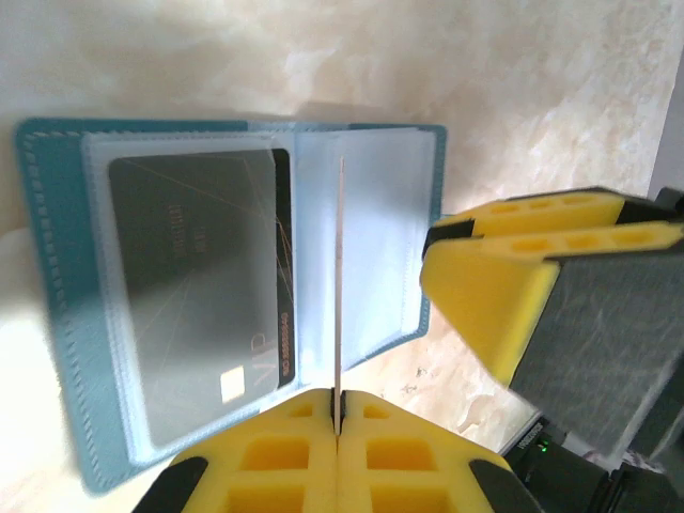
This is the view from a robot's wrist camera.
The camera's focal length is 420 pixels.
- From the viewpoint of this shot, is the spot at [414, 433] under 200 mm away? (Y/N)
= Y
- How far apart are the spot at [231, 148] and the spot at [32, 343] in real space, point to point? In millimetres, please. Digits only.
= 73
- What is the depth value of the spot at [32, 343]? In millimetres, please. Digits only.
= 106
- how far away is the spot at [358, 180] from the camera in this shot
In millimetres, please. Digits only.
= 157
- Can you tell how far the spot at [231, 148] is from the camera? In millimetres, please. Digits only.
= 121
